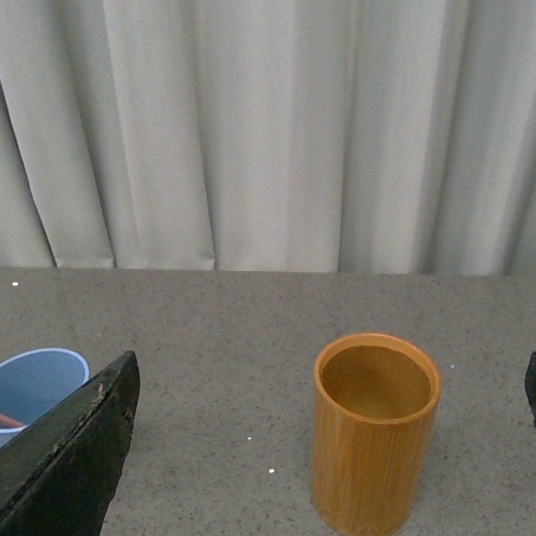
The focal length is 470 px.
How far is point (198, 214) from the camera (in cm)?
61.9
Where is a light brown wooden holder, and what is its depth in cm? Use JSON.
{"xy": [376, 382], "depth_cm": 34.6}
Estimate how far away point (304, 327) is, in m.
0.55
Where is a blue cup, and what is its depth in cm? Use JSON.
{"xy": [27, 385], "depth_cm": 34.4}
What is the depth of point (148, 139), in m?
0.55
